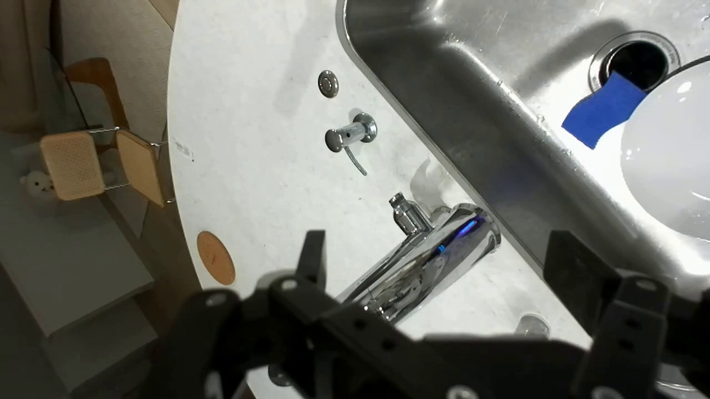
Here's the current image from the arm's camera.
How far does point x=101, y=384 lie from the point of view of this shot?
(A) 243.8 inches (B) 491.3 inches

A

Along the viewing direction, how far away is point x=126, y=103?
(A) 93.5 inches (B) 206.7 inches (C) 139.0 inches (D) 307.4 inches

C

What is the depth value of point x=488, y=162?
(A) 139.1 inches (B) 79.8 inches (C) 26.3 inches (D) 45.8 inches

C

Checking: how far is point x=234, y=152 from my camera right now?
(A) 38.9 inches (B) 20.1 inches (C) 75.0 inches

A

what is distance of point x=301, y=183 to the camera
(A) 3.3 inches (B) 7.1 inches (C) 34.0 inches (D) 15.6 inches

C

